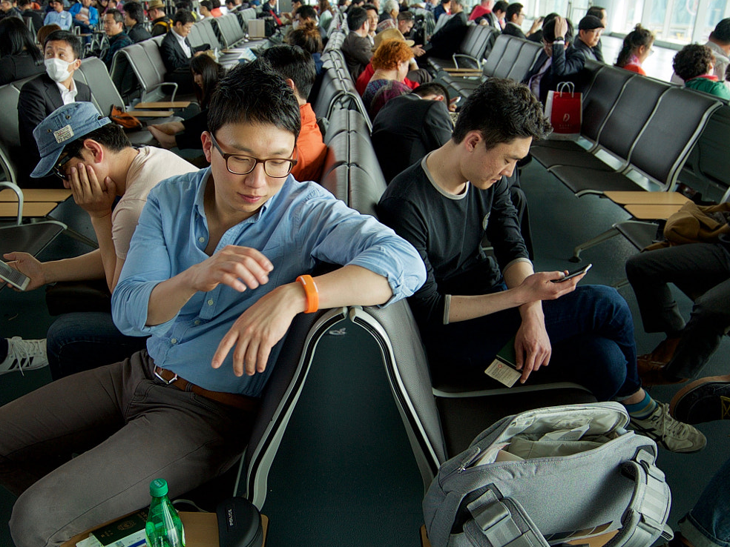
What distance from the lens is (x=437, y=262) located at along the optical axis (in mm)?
2313

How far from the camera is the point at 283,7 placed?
19743 millimetres

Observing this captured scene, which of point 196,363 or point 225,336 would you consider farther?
point 196,363

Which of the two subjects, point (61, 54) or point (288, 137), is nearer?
point (288, 137)

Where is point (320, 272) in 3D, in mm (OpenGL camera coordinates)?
(-111, 2, -1577)

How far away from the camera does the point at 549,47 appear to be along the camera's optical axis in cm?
587

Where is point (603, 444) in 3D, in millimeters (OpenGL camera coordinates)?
(495, -361, -1438)

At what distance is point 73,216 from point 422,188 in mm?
3491

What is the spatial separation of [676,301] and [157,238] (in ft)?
10.3

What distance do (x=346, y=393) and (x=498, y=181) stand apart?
1.15 m

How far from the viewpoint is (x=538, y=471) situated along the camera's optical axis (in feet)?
4.50

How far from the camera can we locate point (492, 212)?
2517mm

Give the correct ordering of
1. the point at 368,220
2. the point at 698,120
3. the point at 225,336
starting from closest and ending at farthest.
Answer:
the point at 225,336, the point at 368,220, the point at 698,120

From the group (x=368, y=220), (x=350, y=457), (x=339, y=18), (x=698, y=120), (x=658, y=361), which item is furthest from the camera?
(x=339, y=18)

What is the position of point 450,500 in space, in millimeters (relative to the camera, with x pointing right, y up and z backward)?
(170, -467, -1376)

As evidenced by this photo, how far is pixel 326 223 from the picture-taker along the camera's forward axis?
5.44 feet

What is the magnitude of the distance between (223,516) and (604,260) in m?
3.49

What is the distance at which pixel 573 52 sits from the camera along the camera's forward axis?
594 centimetres

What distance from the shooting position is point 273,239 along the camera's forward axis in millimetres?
1657

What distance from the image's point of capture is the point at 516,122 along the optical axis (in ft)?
6.86

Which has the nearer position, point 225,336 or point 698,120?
point 225,336

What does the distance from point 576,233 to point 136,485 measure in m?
3.97

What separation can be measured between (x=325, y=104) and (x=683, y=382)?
279cm
